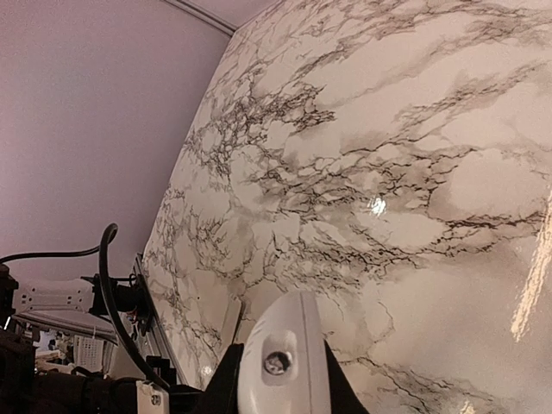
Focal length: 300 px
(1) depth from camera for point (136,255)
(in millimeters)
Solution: approx. 795 mm
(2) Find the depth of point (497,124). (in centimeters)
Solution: approx. 15 cm
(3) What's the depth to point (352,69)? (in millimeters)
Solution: approx. 284 mm
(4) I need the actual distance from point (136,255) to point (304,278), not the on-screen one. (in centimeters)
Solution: approx. 69 cm
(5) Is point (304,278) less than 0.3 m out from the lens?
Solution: yes
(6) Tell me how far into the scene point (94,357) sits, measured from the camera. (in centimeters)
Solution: approx. 93 cm
